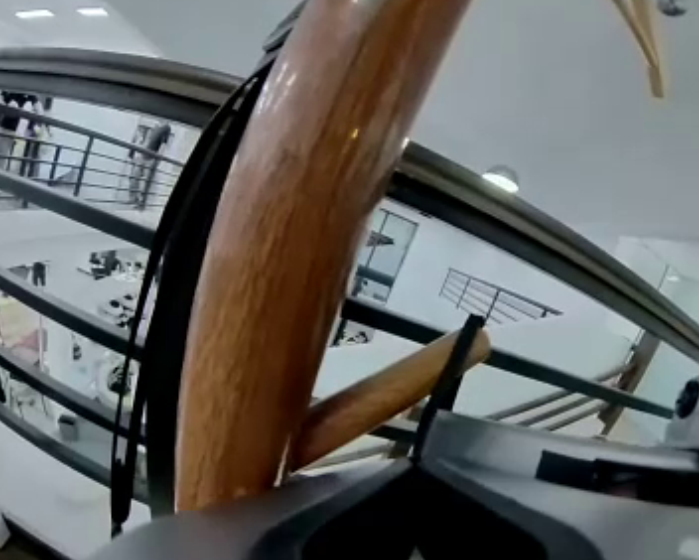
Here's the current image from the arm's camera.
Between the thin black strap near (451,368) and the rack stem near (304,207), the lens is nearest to the rack stem.
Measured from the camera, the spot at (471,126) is 3.69 m away.
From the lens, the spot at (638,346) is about 1.87 m away.
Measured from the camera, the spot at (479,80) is 2.90 m away.
